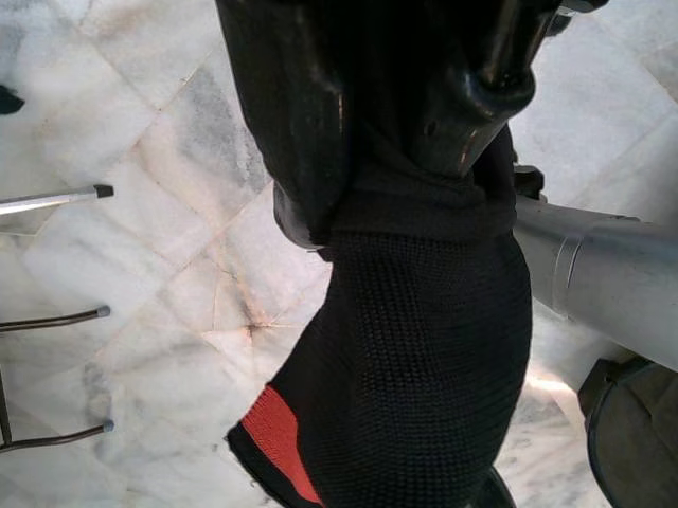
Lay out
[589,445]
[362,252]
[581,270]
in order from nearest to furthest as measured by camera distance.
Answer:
[362,252] → [581,270] → [589,445]

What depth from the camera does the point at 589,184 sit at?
82.5 cm

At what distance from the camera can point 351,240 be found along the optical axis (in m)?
0.065

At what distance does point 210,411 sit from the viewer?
1138mm

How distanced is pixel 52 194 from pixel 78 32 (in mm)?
310

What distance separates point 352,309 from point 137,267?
1.018m

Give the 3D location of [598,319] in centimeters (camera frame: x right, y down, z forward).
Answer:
(17.6, 4.0, 28.6)

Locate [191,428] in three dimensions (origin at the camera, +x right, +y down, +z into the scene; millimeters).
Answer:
(-415, 467, 1172)

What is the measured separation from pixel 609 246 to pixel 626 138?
25.96 inches

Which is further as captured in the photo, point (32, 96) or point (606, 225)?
point (32, 96)

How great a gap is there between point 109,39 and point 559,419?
1317 mm

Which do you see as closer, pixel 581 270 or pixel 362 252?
pixel 362 252

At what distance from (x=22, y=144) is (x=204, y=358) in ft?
2.025

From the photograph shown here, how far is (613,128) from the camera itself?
777 millimetres

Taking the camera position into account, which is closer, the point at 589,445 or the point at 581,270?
the point at 581,270

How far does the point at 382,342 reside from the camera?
7.2 centimetres

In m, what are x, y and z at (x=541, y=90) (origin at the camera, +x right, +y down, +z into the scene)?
(0.365, -0.309, 0.757)

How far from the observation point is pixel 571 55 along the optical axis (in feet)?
2.411

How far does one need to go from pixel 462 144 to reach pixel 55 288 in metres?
1.184

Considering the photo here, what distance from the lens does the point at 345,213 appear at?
0.068 meters

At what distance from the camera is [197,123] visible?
0.826 m

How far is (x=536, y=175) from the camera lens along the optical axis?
1.576ft

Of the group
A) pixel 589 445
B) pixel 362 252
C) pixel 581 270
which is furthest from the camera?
pixel 589 445
